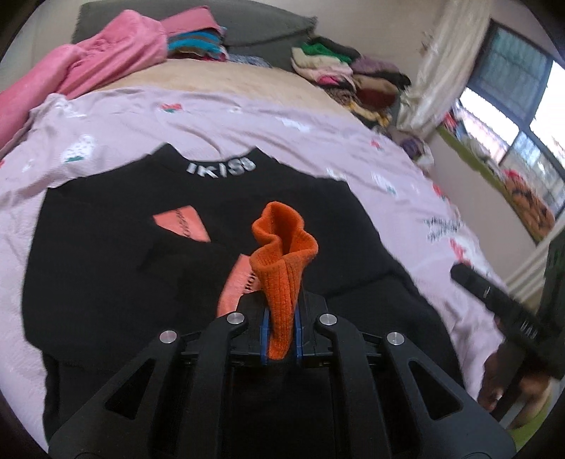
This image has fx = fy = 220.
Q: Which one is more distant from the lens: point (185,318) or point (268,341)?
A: point (185,318)
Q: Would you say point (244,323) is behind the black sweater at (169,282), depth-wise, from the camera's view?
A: no
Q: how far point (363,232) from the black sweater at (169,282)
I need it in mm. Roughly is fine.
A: 232
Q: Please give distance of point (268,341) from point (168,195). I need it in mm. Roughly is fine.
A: 188
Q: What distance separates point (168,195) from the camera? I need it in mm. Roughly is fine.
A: 203
